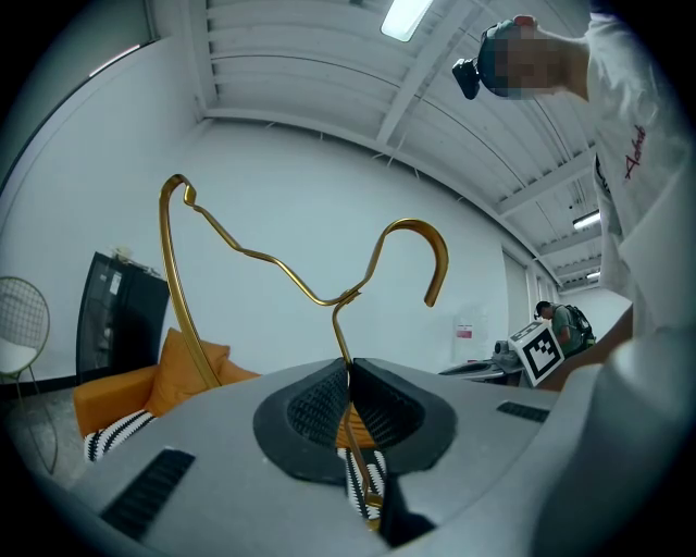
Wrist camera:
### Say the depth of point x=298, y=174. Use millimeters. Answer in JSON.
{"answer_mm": 1201}

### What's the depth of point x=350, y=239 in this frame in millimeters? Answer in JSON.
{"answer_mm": 1188}

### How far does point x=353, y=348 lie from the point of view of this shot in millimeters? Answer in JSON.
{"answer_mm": 1004}

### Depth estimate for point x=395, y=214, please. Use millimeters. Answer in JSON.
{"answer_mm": 1367}

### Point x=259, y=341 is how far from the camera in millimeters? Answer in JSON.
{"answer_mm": 861}

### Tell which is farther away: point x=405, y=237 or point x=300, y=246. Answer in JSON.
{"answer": "point x=405, y=237"}

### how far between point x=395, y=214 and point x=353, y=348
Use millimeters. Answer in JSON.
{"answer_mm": 1138}

